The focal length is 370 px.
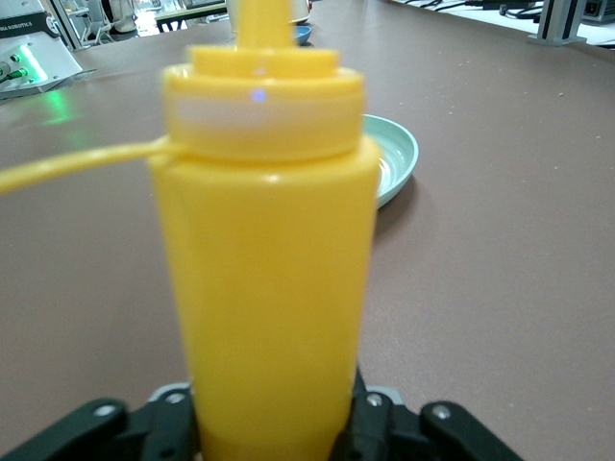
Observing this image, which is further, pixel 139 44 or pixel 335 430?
pixel 139 44

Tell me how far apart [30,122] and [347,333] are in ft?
2.625

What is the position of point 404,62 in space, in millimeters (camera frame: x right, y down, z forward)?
(154, -278, 606)

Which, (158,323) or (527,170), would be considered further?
(527,170)

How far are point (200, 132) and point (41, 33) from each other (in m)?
1.102

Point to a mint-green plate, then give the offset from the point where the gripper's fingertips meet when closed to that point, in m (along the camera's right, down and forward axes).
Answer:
[399,158], offset (0.087, -0.123, 0.155)

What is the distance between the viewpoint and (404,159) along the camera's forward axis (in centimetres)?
31.2

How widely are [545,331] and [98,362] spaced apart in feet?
0.788

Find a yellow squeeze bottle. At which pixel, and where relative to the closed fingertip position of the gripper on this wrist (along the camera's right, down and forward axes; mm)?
(264, 269), offset (2, -52, -90)

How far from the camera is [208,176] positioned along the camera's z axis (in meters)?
0.069

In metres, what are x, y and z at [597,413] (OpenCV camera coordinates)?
(0.117, 0.074, 0.151)

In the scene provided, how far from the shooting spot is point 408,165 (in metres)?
0.297

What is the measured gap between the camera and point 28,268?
29.7 centimetres

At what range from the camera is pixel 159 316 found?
23.2 centimetres

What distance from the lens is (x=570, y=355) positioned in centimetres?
17.1

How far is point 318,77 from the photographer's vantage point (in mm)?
70

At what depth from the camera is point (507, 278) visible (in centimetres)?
21.4

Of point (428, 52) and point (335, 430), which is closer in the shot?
point (335, 430)

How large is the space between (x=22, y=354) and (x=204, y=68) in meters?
0.243
